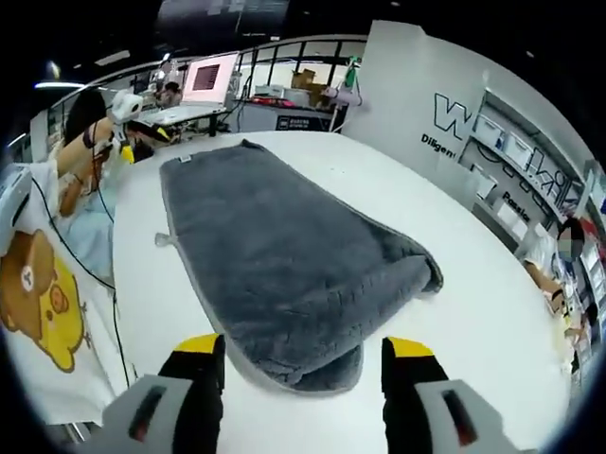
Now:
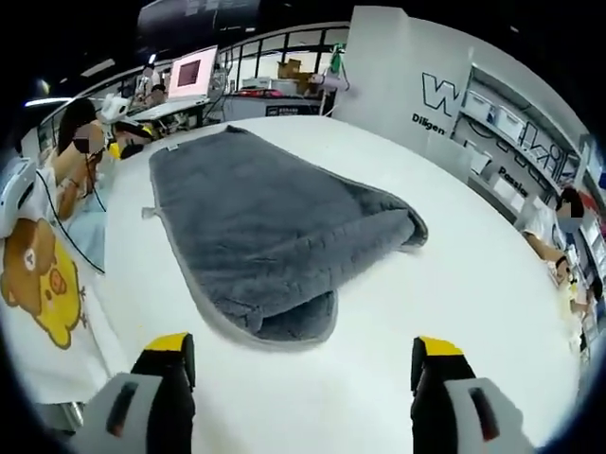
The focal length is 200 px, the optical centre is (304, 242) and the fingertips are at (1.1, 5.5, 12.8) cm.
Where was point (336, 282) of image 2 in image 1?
[364, 336]
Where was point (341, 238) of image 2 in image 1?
[368, 290]
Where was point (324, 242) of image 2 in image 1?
[353, 295]
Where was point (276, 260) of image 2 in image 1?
[310, 315]
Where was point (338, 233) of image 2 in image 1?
[365, 284]
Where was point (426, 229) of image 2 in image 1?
[441, 277]
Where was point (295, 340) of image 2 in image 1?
[328, 390]
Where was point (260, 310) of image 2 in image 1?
[301, 370]
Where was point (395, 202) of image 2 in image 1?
[414, 248]
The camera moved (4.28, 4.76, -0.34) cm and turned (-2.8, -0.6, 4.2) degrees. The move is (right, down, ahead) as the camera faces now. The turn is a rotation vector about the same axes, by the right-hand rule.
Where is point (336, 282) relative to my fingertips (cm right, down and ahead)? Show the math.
Same point in image 1: (364, 336)
Lens distortion: too large to triangulate
Depth by eye ≈ 20.4 cm
Right of the camera = (x - centre x) * depth / focal length = (336 - 304) * 20.4 / 200 = 3.3 cm
Down from the camera = (y - centre y) * depth / focal length = (282 - 242) * 20.4 / 200 = 4.1 cm
Offset = (right, down, depth) - fingertips = (3.3, 4.1, 20.4) - (1.1, 5.5, 12.8) = (2.2, -1.4, 7.6) cm
Would closing now pinch that exact spot? no
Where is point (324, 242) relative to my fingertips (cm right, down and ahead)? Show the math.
Same point in image 1: (353, 295)
Lens distortion: small
Without the rotation = (353, 295) rotated by (2.8, 0.6, -4.2) degrees = (358, 281)
Parallax in y = 281 - 242 = 39 px
Pixels from centre = 281 - 242 = 39 px
Depth = (focal length * move down - pixels from centre * move ahead) / parallax = (200 * 4.76 - 39 * (-0.34)) / 39 = (952 - (-13.26)) / 39 = 965.26 / 39 = 24.8 cm
Right of the camera = (x - centre x) * depth / focal length = (324 - 304) * 24.8 / 200 = 2.5 cm
Down from the camera = (y - centre y) * depth / focal length = (242 - 242) * 24.8 / 200 = 0.0 cm
Offset = (right, down, depth) - fingertips = (2.5, 0.0, 24.8) - (1.1, 5.5, 12.8) = (1.4, -5.5, 12.0) cm
Would closing now pinch that exact spot? no
